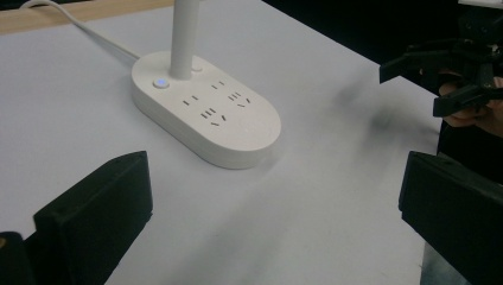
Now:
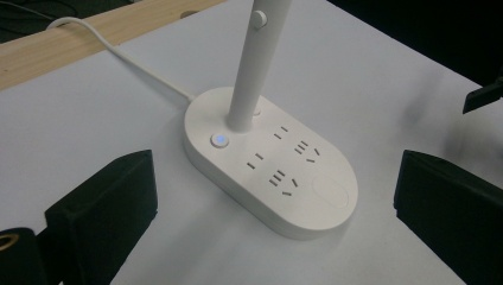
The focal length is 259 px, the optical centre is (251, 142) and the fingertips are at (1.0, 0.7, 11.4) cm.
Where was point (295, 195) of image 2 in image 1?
[223, 126]
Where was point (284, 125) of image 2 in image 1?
[221, 80]
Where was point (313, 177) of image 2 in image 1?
[241, 116]
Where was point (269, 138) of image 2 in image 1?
[206, 87]
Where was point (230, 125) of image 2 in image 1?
[172, 74]
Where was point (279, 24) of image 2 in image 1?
out of view
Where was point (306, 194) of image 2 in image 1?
[233, 126]
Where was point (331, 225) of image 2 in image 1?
[253, 148]
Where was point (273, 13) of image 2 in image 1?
out of view
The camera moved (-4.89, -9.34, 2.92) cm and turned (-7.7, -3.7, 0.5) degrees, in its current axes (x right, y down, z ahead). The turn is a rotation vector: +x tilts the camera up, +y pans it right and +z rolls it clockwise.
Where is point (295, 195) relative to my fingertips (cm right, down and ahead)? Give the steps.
Match in image 1: (223, 126)
Lens distortion: small
Without the rotation = (223, 126) rotated by (7.7, 3.7, -0.5) degrees = (239, 91)
Disparity in y = 91 - 195 = -104 px
Pixels from centre = 91 - 142 = -51 px
Depth = (focal length × move down - pixels from centre × move ahead) / disparity = (259 × (-9.34) - (-51) × 2.92) / (-104) = (-2419.06 - (-148.92)) / (-104) = -2270.14 / (-104) = 21.8 cm
Right of the camera = (x - centre x) × depth / focal length = (295 - 251) × 21.8 / 259 = 3.7 cm
Down from the camera = (y - centre y) × depth / focal length = (195 - 142) × 21.8 / 259 = 4.5 cm
Offset = (right, down, depth) - fingertips = (3.7, 4.5, 21.8) - (1.0, 0.7, 11.4) = (2.7, 3.8, 10.4) cm
If I closed now, would that point be between the fingertips? no
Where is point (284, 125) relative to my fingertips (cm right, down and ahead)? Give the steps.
Match in image 1: (221, 80)
Lens distortion: small
Without the rotation = (221, 80) rotated by (7.7, 3.7, -0.5) degrees = (236, 42)
Disparity in y = 42 - 125 = -83 px
Pixels from centre = 42 - 142 = -100 px
Depth = (focal length × move down - pixels from centre × move ahead) / disparity = (259 × (-9.34) - (-100) × 2.92) / (-83) = (-2419.06 - (-292)) / (-83) = -2127.06 / (-83) = 25.6 cm
Right of the camera = (x - centre x) × depth / focal length = (284 - 251) × 25.6 / 259 = 3.3 cm
Down from the camera = (y - centre y) × depth / focal length = (125 - 142) × 25.6 / 259 = -1.7 cm
Offset = (right, down, depth) - fingertips = (3.3, -1.7, 25.6) - (1.0, 0.7, 11.4) = (2.3, -2.4, 14.2) cm
If I closed now, would that point be between the fingertips? no
